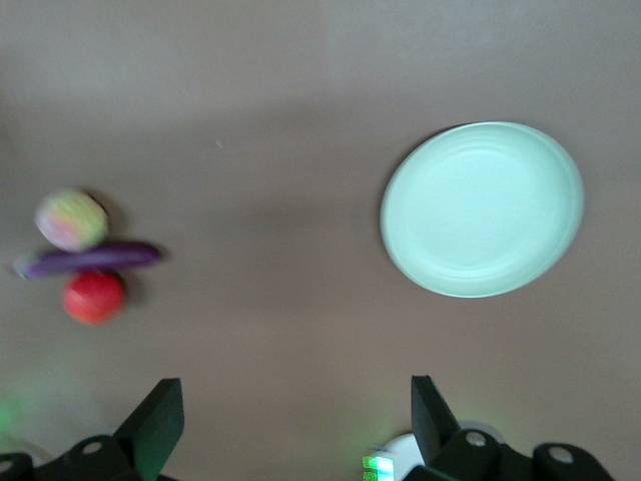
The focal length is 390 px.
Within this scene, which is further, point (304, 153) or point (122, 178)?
point (122, 178)

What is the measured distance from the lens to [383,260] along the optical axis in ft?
1.75

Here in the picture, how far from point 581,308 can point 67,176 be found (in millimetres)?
736

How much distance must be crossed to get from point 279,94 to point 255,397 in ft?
1.64

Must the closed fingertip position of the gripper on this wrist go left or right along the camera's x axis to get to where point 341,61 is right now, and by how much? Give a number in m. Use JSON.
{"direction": "right", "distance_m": 0.031}

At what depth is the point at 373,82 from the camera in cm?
44.1

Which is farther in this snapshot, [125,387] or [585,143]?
[125,387]

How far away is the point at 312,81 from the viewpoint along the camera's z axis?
0.45 meters

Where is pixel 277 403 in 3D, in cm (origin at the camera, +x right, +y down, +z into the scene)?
(-7.9, 28.2, 67.6)

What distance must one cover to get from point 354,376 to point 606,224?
41.4cm

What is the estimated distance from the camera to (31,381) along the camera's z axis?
728 millimetres

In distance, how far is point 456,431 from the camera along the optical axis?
0.369ft

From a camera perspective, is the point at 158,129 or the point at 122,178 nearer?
the point at 158,129

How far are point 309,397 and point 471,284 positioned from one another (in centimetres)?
33.5

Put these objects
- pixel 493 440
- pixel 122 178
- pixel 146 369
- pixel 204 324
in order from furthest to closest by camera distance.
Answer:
pixel 146 369 → pixel 204 324 → pixel 122 178 → pixel 493 440

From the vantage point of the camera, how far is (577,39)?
15.73 inches

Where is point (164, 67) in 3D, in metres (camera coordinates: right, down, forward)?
(-0.189, -0.209, 0.460)

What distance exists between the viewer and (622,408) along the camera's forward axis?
23.28 inches

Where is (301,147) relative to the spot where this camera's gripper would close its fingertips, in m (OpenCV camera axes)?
(-0.015, -0.177, 0.319)

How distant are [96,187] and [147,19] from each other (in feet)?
0.77

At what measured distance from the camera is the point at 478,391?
61.1 cm

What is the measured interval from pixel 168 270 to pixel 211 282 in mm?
68

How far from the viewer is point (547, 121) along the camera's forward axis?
1.429 feet

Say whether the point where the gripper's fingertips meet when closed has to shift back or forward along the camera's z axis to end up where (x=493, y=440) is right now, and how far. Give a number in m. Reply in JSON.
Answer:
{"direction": "back", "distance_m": 0.061}

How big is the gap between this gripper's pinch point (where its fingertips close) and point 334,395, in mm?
527

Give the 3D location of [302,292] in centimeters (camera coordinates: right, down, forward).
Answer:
(-2.9, 7.3, 57.1)

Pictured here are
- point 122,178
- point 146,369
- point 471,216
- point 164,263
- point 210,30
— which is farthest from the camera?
point 146,369
